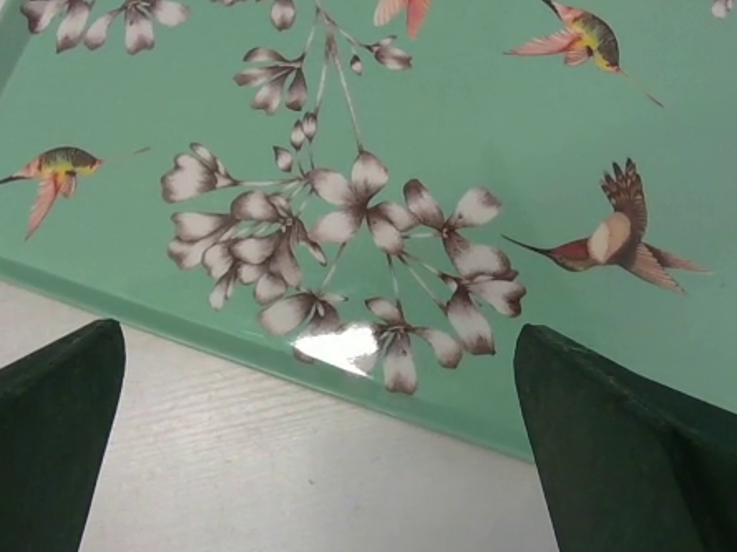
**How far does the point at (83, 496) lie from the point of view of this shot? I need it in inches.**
4.9 inches or so.

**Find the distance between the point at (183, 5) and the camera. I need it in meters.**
0.343 meters or so.

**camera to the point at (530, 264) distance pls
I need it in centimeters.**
28.8 centimeters or so.

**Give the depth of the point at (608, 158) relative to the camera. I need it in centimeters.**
It's roughly 29.8 centimeters from the lens.

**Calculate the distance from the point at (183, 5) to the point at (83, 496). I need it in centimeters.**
Around 29.2 centimeters.

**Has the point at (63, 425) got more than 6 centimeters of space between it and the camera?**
yes

